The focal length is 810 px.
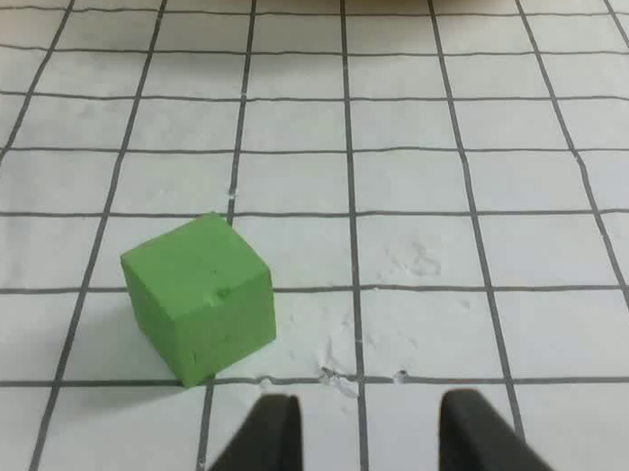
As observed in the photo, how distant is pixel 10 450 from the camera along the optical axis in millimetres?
231

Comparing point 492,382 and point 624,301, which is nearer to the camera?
point 492,382

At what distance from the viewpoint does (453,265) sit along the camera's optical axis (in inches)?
11.22

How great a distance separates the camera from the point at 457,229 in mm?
300

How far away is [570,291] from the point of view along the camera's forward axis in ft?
0.906

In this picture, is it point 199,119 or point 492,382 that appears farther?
point 199,119

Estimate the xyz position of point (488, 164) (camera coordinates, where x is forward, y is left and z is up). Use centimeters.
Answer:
(32.9, -7.0, 2.9)

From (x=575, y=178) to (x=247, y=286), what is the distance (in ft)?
0.513

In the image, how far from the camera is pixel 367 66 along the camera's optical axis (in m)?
0.387

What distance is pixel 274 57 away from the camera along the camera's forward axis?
1.287 ft

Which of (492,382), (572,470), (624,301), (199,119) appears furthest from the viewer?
(199,119)

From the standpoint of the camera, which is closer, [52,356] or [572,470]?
[572,470]

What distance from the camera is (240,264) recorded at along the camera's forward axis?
0.236 m

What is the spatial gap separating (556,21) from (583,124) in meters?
0.093

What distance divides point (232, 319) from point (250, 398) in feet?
0.083

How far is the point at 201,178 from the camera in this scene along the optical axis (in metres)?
0.323

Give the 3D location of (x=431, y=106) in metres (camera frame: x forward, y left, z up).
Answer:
(0.361, -0.052, 0.057)

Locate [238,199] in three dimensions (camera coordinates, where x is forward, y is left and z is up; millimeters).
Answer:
(313, 29, 14)

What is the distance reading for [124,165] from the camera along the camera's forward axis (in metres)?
0.328

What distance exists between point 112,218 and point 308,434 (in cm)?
12.0

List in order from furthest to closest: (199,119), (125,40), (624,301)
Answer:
(125,40) > (199,119) > (624,301)

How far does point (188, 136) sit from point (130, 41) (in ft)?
0.288

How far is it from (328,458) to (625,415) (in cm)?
8.8
